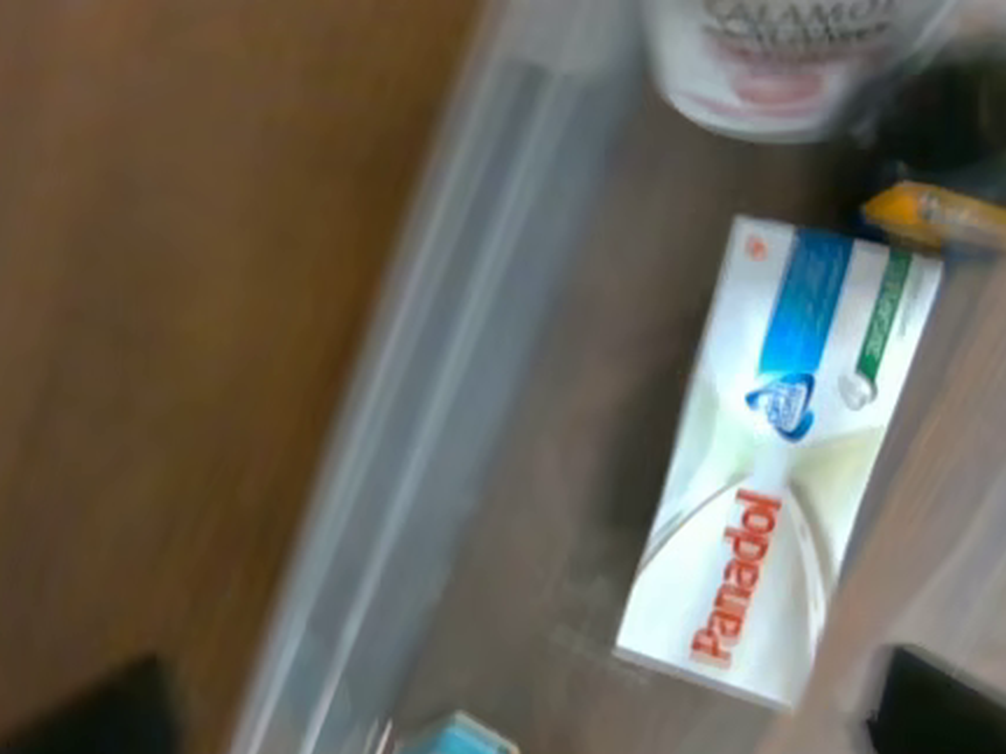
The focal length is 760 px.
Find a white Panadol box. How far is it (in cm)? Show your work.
Position in the image: (822, 299)
Edges: (695, 678), (842, 237)
Size in the image = √((842 − 695)² + (678 − 237)²) = 465 px
Actual size ≈ 12.3 cm
Depth = focal length × actual size / size in the image = 760 × 12.3 / 465 = 20.1 cm
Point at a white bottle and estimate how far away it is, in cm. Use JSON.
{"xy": [766, 61], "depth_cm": 16.0}
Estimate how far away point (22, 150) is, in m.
0.275
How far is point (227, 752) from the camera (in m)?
0.282
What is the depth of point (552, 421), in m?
0.241
